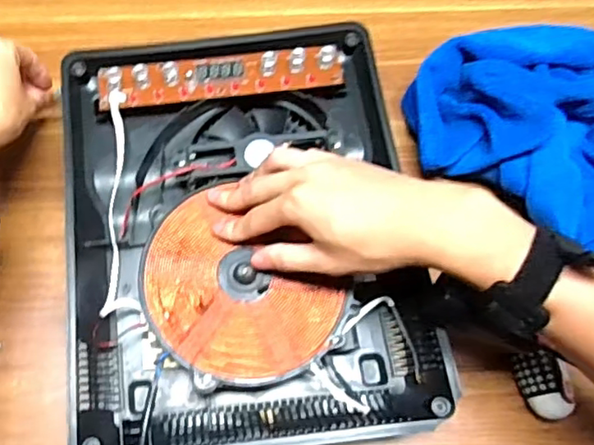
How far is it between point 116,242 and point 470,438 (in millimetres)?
315

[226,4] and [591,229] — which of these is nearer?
[591,229]

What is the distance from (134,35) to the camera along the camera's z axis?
562 millimetres

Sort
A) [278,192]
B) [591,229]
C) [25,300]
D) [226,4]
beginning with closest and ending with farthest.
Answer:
[278,192] → [25,300] → [591,229] → [226,4]

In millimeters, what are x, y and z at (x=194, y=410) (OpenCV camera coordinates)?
(-79, 143, 447)

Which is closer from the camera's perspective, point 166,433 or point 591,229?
point 166,433

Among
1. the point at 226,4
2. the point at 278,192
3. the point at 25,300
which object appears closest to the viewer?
the point at 278,192

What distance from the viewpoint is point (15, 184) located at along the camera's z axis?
0.51m

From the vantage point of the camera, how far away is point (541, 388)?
47.2 centimetres

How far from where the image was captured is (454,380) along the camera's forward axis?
1.438ft

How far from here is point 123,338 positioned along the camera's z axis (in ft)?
1.50

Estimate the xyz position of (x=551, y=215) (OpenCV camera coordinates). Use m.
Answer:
(0.199, -0.006, 0.508)

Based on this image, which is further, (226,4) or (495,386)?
(226,4)

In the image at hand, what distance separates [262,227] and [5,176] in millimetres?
254

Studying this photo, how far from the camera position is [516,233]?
370mm

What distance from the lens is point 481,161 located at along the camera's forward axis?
523 millimetres

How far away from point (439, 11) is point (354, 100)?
0.17 meters

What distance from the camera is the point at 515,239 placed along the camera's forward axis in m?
0.37

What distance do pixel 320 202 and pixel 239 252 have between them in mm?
96

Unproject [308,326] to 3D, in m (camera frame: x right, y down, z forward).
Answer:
(0.007, 0.076, 0.442)

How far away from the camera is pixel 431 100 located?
529 millimetres

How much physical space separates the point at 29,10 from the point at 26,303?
1.024 feet

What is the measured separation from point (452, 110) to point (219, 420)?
31.9cm
